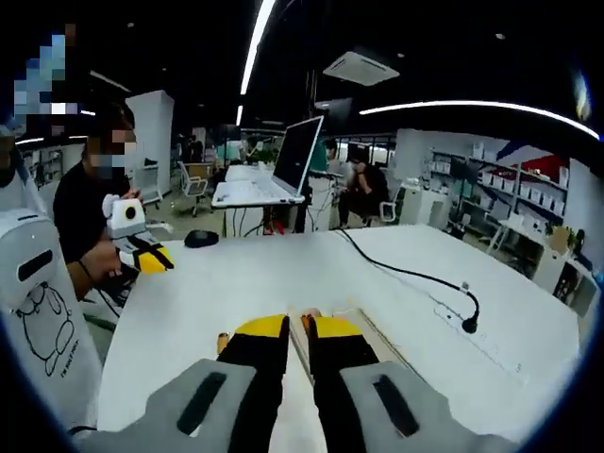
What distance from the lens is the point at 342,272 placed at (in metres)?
0.444

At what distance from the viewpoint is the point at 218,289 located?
1.122 feet

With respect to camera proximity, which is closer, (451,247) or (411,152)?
(451,247)

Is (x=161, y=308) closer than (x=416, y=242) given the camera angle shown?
Yes

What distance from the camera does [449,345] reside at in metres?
0.215

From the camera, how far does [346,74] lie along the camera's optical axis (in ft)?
8.091

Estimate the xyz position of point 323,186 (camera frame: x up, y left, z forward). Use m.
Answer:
(0.419, -0.244, 2.068)

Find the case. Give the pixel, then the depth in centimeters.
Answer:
[373, 332], 26.8 centimeters

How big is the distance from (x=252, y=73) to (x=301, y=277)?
13.568 ft

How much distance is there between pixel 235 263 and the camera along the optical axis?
0.439 m

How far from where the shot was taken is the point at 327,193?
210.6 cm

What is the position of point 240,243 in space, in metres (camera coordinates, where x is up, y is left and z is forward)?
(-0.050, 0.168, 0.539)

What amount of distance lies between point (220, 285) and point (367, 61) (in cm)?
307.7

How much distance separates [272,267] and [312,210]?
1.673 meters

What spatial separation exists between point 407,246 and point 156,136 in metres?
5.010

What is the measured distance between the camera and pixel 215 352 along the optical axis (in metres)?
0.210

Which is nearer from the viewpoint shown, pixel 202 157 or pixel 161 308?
pixel 161 308

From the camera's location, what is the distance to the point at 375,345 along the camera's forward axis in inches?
9.51
